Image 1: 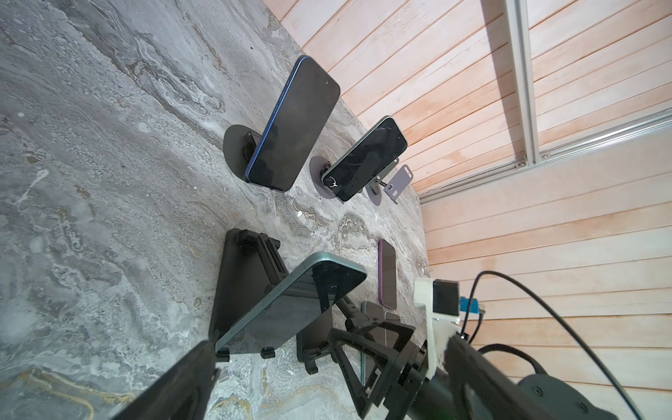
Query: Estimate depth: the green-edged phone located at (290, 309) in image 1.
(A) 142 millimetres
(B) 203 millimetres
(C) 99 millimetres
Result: B
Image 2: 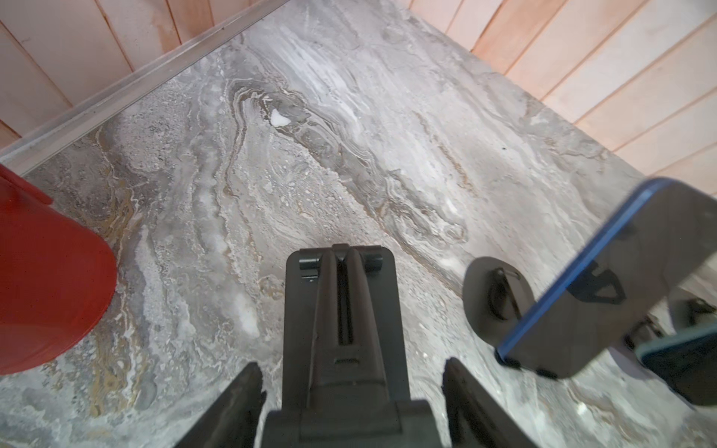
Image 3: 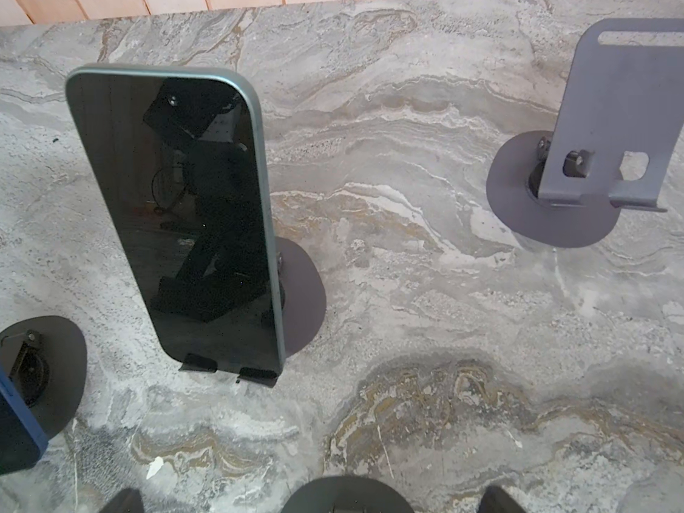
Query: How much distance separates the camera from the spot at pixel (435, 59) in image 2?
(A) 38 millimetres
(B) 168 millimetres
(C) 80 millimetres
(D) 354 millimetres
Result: D
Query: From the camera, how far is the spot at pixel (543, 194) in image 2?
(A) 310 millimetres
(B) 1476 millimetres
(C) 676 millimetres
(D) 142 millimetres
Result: A
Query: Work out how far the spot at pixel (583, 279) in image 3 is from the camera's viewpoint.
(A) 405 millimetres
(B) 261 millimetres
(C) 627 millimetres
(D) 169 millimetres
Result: B
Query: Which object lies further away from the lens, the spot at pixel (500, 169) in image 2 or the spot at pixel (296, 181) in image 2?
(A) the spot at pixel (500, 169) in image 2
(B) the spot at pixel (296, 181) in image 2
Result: A
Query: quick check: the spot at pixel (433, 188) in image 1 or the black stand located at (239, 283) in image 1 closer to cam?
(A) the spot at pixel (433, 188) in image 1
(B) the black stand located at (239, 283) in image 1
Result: B
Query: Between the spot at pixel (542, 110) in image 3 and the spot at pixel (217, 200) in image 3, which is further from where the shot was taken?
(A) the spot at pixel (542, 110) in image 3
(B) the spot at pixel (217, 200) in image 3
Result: A
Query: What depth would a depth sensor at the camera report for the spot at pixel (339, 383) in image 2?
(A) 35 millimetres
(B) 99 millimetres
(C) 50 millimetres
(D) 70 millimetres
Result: D
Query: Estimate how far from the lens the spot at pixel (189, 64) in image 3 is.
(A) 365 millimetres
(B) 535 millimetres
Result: A
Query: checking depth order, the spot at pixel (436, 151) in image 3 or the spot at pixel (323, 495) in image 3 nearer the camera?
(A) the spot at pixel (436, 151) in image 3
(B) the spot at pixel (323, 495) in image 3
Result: B
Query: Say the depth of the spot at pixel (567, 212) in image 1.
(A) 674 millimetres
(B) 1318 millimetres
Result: A
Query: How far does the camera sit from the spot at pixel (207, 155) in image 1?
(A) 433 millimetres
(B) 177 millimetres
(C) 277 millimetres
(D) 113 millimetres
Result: C
